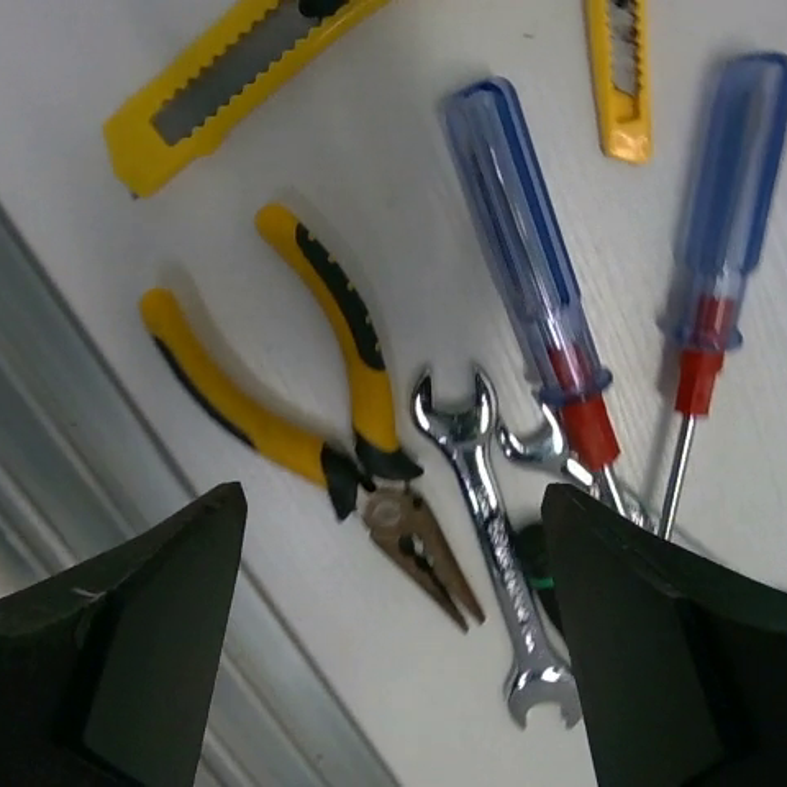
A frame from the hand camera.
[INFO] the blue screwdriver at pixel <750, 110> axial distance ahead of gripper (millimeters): 92
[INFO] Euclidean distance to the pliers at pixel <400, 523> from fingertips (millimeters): 74
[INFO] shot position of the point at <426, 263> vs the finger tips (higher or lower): higher
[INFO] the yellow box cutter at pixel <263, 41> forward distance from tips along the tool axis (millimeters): 106
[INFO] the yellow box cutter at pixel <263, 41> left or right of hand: left
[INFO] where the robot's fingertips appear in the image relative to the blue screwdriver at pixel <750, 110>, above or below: below
